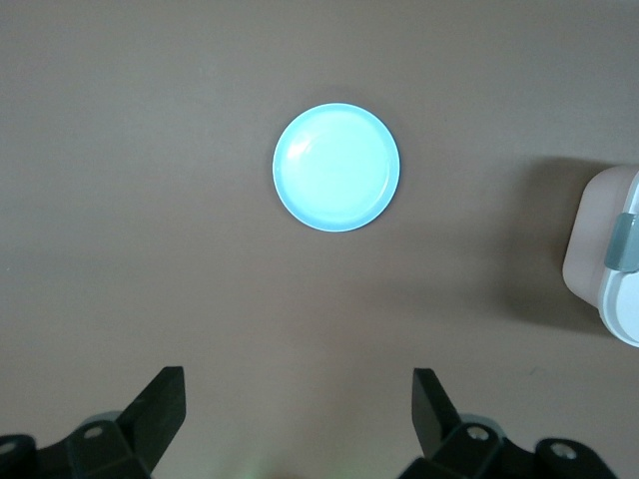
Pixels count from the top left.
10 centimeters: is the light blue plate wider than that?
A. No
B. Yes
B
